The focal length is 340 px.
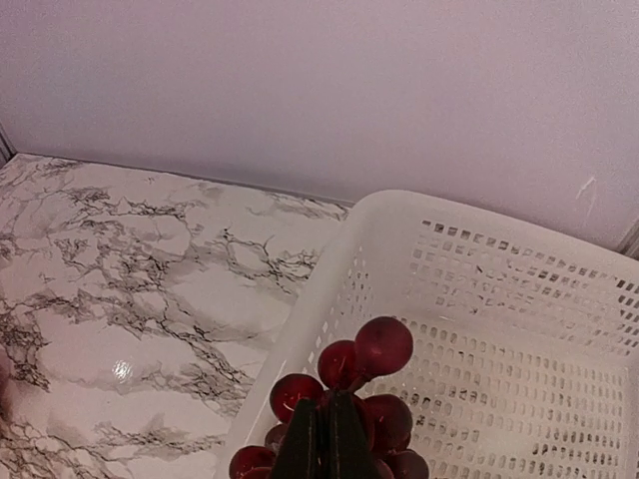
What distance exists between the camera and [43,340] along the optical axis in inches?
11.28

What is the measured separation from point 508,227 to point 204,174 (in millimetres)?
390

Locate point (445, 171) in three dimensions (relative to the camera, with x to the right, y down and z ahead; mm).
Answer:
(141, -69, 338)

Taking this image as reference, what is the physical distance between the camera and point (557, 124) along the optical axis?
25.3cm

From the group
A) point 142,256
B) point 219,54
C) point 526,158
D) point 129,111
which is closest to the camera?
point 526,158

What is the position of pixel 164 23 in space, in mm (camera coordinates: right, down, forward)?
(-161, -234, 305)

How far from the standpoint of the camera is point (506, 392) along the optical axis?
23.8 cm

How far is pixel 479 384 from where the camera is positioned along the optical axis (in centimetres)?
24.6

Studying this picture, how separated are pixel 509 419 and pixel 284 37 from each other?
15.45 inches

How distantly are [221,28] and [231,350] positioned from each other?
0.311 meters

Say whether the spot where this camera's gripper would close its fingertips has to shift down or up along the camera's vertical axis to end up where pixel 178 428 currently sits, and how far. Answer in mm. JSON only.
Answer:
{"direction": "down", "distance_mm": 105}

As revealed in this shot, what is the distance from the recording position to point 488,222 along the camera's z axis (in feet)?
0.744

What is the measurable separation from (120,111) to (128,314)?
0.970 feet

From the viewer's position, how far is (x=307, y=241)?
360mm

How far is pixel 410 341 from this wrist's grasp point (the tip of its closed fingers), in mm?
40

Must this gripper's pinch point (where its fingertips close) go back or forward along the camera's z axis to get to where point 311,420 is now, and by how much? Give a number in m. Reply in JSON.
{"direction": "back", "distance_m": 0.017}

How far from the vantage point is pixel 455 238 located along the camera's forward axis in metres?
0.245

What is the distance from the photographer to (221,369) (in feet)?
0.893

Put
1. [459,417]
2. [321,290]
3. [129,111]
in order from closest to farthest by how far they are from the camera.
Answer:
[321,290], [459,417], [129,111]

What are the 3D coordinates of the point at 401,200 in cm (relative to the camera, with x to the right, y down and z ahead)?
(6.6, -2.7, 24.4)

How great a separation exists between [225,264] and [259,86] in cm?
19.0

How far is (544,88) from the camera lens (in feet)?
0.774

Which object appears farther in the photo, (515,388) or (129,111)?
(129,111)

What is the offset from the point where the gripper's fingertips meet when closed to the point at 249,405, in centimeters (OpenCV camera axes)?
(-3.2, 3.2, 6.1)

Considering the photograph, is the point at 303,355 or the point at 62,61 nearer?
the point at 303,355

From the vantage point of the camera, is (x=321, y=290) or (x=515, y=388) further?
(x=515, y=388)

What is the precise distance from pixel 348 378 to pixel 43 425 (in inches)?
12.71
